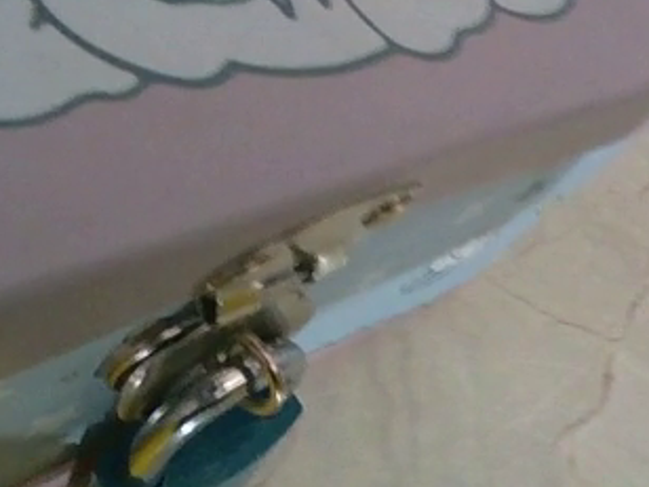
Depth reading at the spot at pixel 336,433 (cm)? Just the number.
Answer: 13.3
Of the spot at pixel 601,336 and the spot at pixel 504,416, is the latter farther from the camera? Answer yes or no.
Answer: no
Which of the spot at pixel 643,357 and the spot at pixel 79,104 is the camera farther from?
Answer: spot at pixel 643,357
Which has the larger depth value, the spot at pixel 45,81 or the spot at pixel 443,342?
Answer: spot at pixel 443,342
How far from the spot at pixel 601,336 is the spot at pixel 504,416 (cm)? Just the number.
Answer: 3.6
